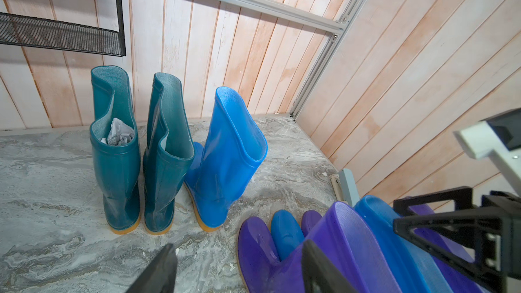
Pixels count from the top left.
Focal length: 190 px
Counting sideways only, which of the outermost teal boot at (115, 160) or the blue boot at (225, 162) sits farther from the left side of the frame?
the blue boot
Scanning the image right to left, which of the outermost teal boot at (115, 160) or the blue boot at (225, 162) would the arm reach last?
the outermost teal boot
